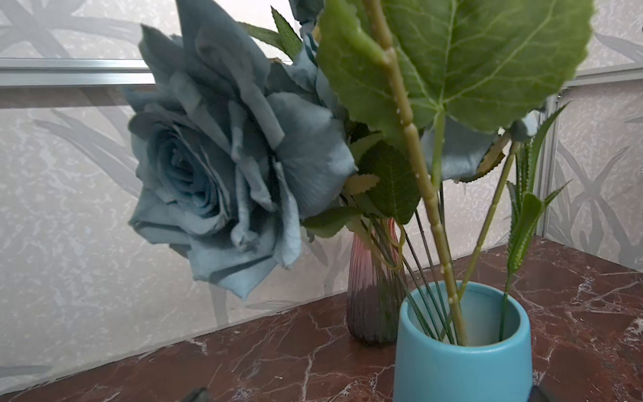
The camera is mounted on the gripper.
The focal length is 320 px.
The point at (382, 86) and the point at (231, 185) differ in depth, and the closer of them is the point at (382, 86).
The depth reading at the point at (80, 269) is 54cm.
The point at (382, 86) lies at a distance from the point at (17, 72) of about 53cm.
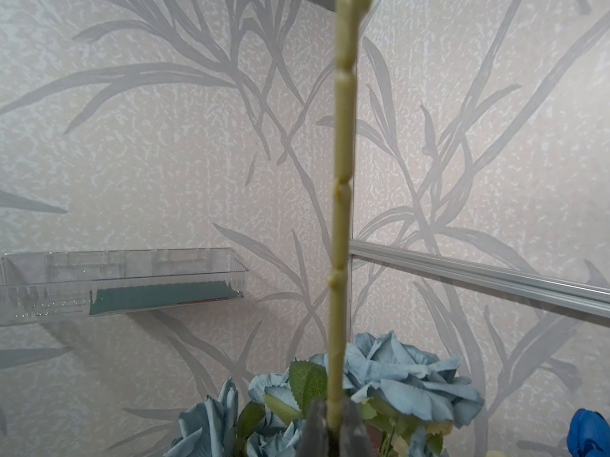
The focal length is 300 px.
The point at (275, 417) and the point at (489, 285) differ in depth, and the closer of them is the point at (275, 417).
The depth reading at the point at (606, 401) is 36cm.
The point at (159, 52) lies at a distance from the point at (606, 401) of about 88cm.
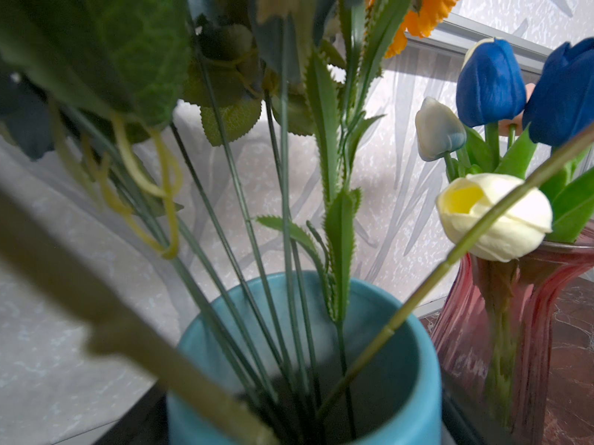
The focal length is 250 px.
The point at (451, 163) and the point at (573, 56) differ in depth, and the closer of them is the point at (573, 56).
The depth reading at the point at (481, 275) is 18cm.
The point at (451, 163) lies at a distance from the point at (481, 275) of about 8cm.
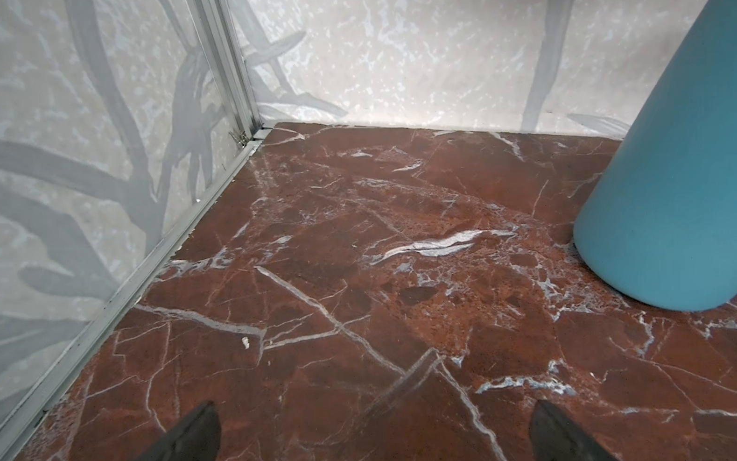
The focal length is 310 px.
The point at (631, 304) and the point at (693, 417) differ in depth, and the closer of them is the point at (693, 417).
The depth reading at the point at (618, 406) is 17cm.
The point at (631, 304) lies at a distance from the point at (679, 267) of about 4cm.
